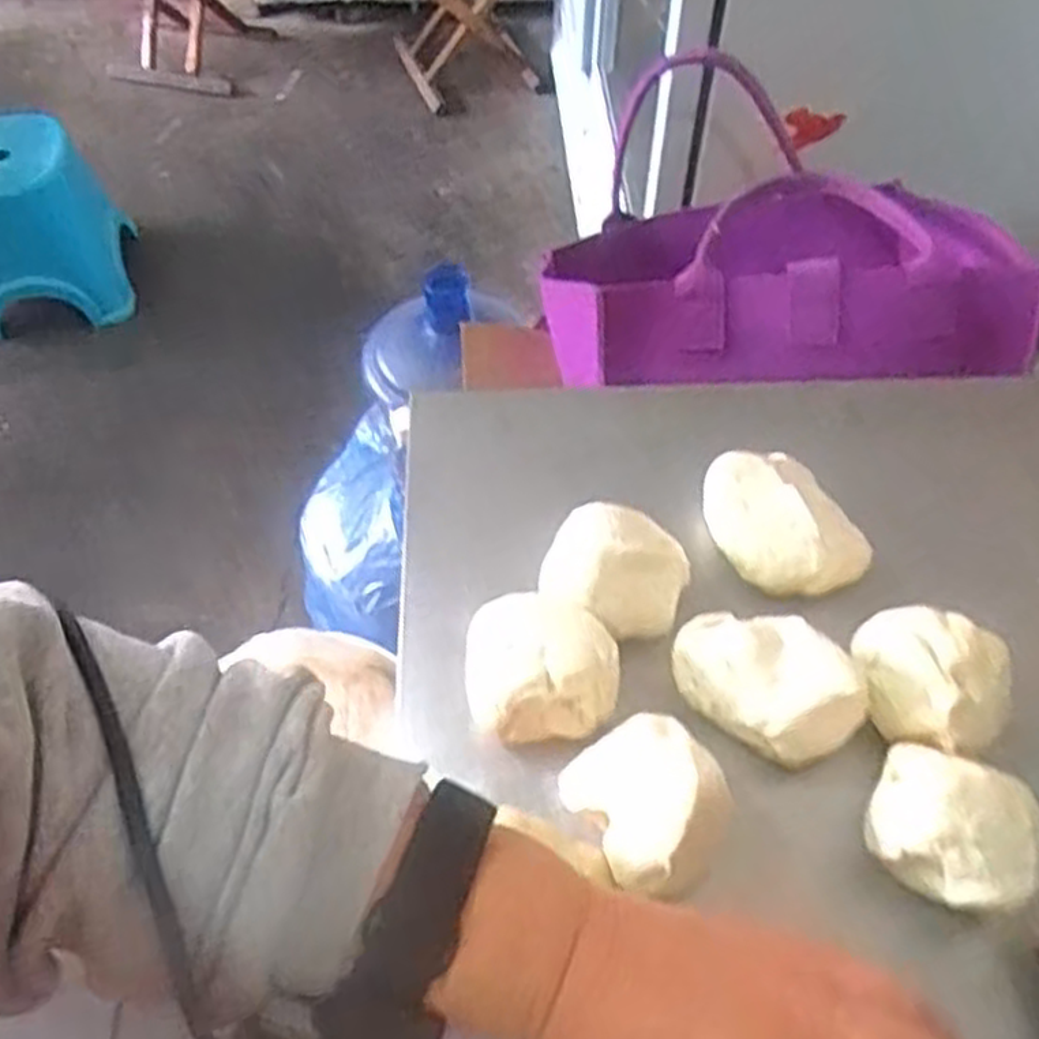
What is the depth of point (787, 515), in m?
0.510
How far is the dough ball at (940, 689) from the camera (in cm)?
47.4
